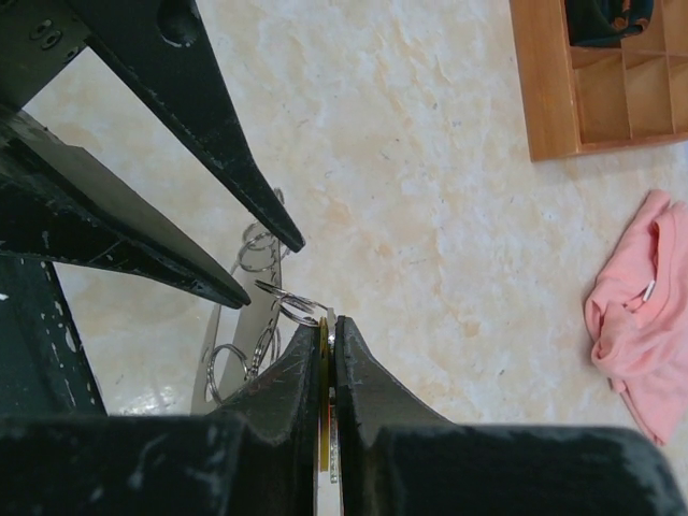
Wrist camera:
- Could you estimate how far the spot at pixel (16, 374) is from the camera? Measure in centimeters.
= 23.5
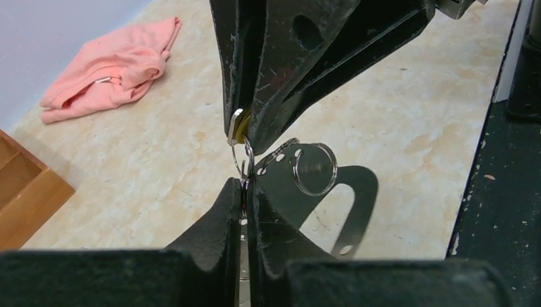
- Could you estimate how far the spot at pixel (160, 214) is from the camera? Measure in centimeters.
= 36.3
